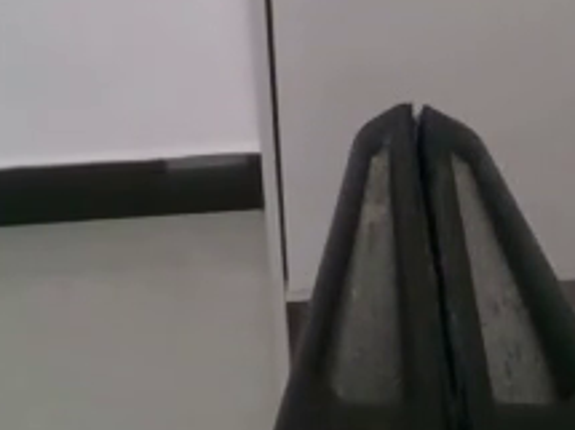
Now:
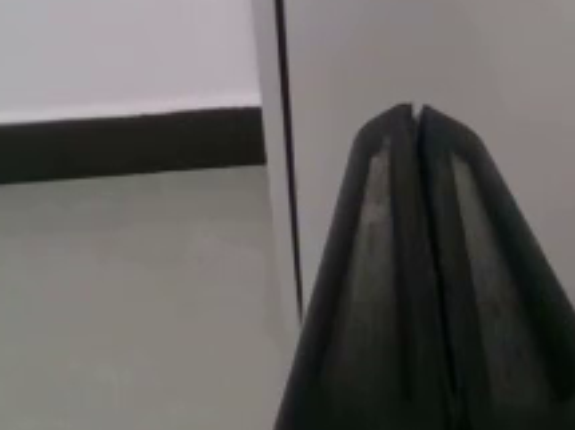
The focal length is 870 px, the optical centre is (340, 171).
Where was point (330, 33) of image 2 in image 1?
[306, 17]
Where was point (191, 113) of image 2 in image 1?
[196, 157]
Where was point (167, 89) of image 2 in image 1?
[177, 136]
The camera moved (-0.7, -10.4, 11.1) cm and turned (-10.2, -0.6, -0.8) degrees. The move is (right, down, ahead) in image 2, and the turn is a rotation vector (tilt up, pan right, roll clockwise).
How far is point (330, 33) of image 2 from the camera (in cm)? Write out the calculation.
Match in image 1: (306, 17)
Lens distortion: small
With the camera's turn undone = (306, 17) rotated by (10.2, 0.6, 0.8) degrees = (317, -150)
Shift in y = -150 − 33 = -183 px
Pixels from centre = -150 − 171 = -321 px
Depth = (focal length × move down − pixels from centre × move ahead) / shift = (870 × (-10.4) − (-321) × 11.1) / (-183) = (-9048 − (-3563.1)) / (-183) = -5484.9 / (-183) = 30.0 cm
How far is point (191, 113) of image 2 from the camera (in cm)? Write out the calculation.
Match in image 1: (196, 157)
Lens distortion: small
With the camera's turn undone = (196, 157) rotated by (10.2, 0.6, 0.8) degrees = (204, -2)
Shift in y = -2 − 113 = -115 px
Pixels from centre = -2 − 171 = -173 px
Depth = (focal length × move down − pixels from centre × move ahead) / shift = (870 × (-10.4) − (-173) × 11.1) / (-115) = (-9048 − (-1920.3)) / (-115) = -7127.7 / (-115) = 62.0 cm
